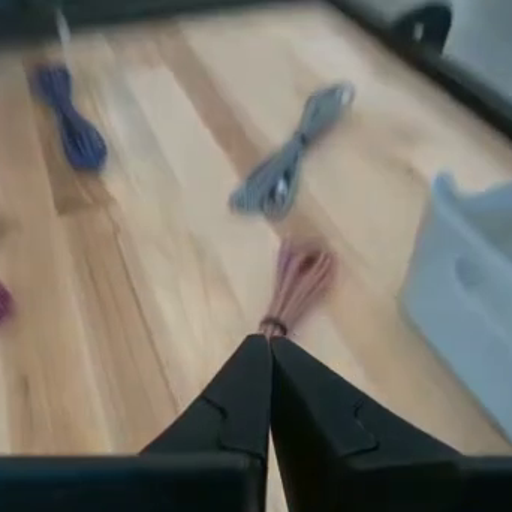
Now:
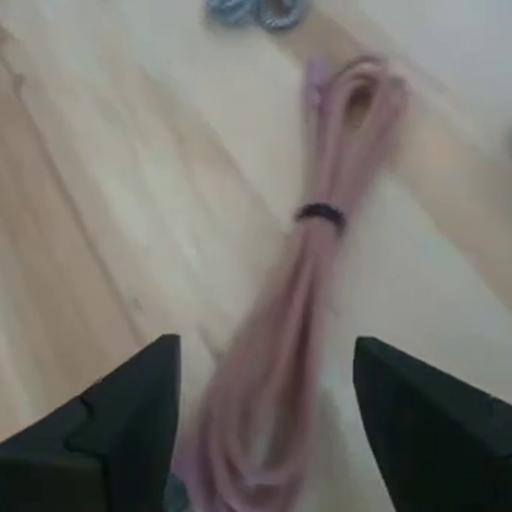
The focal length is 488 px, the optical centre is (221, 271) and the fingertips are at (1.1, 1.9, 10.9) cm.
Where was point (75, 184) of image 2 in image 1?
[141, 293]
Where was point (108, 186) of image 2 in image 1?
[160, 296]
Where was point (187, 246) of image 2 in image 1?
[199, 336]
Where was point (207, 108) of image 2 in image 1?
[222, 257]
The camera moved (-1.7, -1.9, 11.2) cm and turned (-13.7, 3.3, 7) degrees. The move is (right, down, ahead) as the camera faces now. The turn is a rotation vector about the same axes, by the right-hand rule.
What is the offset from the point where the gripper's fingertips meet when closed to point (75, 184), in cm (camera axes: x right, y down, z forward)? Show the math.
Match in image 1: (141, 293)
Lens distortion: small
With the camera's turn undone = (141, 293) rotated by (13.7, -3.3, -7) degrees = (106, 187)
Shift in x = 106 − 75 = 31 px
Pixels from centre = 106 − 221 = -115 px
Depth = (focal length × move right − pixels from centre × move ahead) / shift = (488 × (-1.7) − (-115) × 11.2) / 31 = (-829.6 − (-1288)) / 31 = 458.4 / 31 = 14.8 cm
Right of the camera = (x − centre x) × depth / focal length = (75 − 221) × 14.8 / 488 = -4.4 cm
Down from the camera = (y − centre y) × depth / focal length = (184 − 271) × 14.8 / 488 = -2.6 cm
Offset = (right, down, depth) − fingertips = (-4.4, -2.6, 14.8) − (1.1, 1.9, 10.9) = (-5.5, -4.5, 3.9) cm
Between the fingers? no
